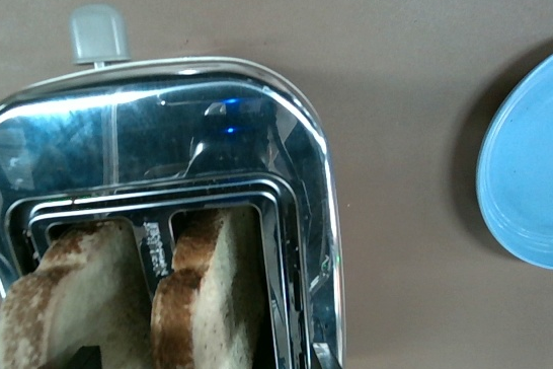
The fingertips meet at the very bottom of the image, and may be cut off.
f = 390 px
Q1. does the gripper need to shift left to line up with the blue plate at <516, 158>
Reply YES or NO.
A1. NO

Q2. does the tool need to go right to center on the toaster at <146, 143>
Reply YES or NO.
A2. NO

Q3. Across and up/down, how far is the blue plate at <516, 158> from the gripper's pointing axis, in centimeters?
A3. 24.2 centimeters right, 8.9 centimeters up

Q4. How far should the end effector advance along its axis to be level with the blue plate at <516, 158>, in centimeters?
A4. 16.2 centimeters

